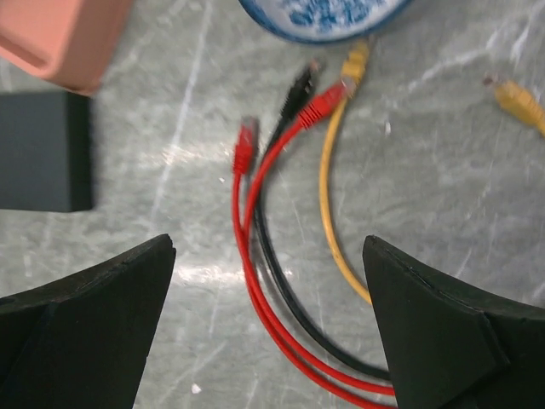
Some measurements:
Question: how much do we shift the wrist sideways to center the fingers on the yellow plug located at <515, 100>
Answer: right: 150 millimeters

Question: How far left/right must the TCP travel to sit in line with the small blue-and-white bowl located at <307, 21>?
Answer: right: 22 millimeters

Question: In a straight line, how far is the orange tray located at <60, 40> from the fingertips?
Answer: 232 millimeters

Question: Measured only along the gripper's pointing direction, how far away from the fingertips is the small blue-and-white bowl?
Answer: 141 millimeters

